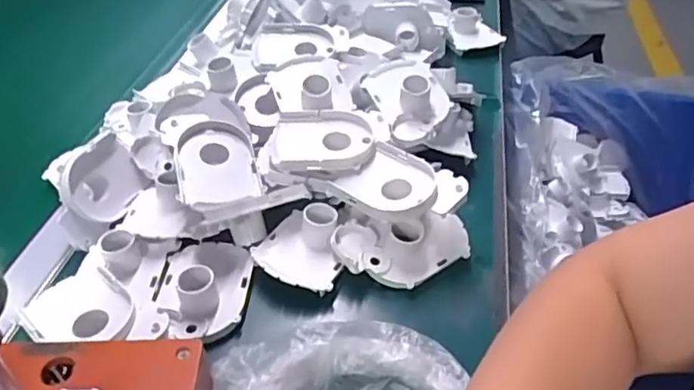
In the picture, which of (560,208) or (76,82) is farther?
(76,82)

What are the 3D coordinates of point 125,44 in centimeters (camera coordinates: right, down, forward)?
(-36.4, -24.6, 99.6)

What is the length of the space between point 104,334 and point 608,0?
1160 millimetres

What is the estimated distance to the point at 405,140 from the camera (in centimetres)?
52.7

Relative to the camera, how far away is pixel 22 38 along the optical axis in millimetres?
957

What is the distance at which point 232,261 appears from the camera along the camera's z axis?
1.557ft

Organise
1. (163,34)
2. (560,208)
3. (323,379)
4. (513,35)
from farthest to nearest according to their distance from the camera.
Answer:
(513,35), (163,34), (560,208), (323,379)

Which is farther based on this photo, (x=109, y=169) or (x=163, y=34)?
(x=163, y=34)

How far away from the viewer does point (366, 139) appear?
1.660 feet

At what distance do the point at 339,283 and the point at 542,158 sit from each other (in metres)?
0.565

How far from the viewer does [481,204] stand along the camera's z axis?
0.529 meters

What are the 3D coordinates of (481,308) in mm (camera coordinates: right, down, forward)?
(102, 86, 460)

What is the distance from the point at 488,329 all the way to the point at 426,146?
0.169 m

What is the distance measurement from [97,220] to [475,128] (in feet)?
1.196

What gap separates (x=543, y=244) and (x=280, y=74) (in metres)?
0.370

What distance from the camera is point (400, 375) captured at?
38.9cm

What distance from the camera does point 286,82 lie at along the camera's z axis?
1.807ft

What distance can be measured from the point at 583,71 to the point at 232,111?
62.0 centimetres

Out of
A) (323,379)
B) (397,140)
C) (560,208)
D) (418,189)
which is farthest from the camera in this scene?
(560,208)

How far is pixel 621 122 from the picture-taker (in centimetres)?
95.9

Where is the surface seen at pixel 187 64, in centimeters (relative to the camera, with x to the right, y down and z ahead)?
(-17.2, -14.1, 65.8)

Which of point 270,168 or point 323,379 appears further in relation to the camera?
point 270,168

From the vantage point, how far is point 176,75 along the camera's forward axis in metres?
0.653
